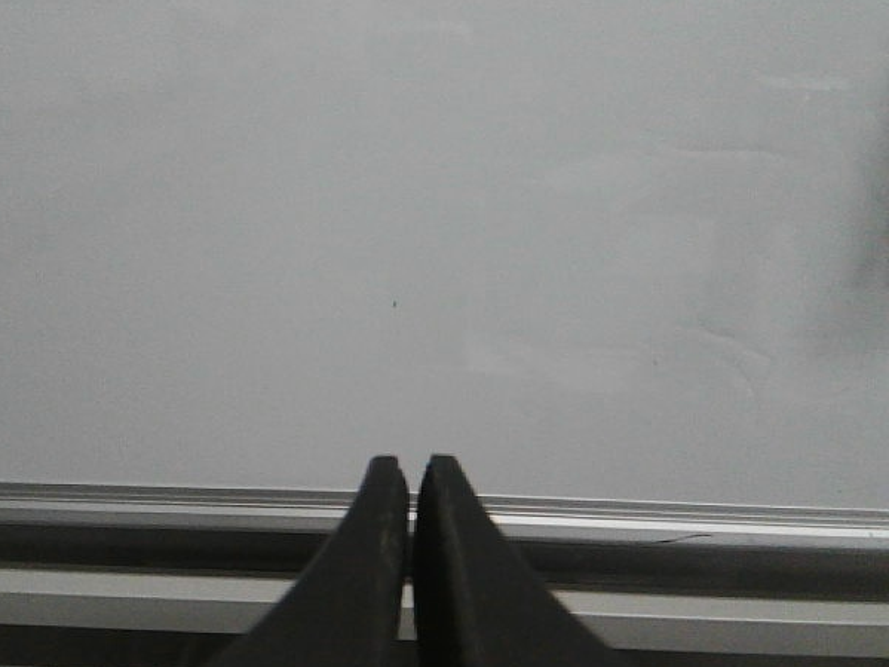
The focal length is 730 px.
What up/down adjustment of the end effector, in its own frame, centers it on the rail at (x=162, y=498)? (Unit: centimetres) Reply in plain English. The TCP, moving up or down in the gripper's own frame to center on the rail at (x=162, y=498), needs to go 11.8 cm down.
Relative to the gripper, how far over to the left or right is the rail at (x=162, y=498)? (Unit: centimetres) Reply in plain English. In the left-right direction, the rail at (x=162, y=498) is displaced from the claw by 10.5 cm left.
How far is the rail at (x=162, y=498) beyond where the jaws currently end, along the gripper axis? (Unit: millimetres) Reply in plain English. Ignoring sideways offset, the rail at (x=162, y=498) is ahead of the fingertips along the approach axis by 169 mm.
